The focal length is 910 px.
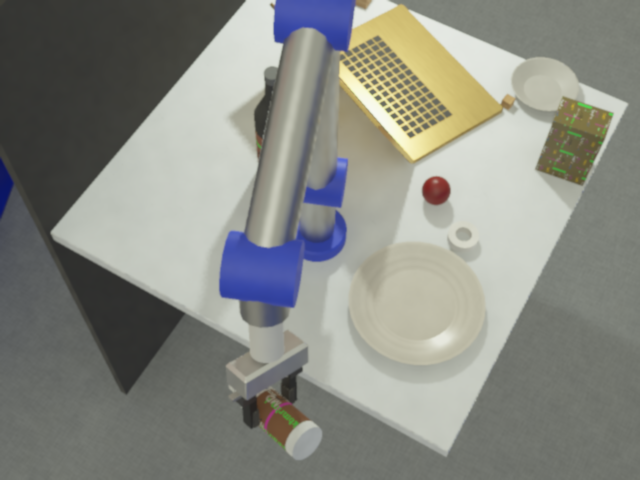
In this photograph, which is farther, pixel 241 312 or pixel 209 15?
pixel 209 15

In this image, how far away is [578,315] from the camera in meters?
2.638

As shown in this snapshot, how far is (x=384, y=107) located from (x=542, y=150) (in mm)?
338

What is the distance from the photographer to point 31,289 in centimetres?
265.9

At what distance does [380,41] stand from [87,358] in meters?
1.241

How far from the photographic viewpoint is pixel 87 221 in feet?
5.767

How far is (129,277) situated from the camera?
1706 mm

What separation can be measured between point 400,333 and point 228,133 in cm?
55.9

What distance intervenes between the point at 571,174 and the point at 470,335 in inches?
16.23

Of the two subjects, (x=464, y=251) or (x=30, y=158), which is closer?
(x=30, y=158)

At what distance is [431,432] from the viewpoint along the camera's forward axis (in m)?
1.557

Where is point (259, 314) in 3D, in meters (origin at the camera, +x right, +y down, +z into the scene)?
(-0.077, 0.095, 1.154)

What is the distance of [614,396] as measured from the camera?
8.256ft

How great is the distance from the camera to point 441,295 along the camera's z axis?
1683 millimetres

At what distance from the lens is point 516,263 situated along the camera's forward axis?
5.652 feet

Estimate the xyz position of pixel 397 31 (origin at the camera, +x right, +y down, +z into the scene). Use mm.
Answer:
(171, -459, 1994)

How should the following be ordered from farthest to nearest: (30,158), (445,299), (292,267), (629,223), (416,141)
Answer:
(629,223), (416,141), (445,299), (30,158), (292,267)

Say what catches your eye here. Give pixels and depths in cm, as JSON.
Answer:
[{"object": "plate", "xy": [417, 303], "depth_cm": 167.4}]
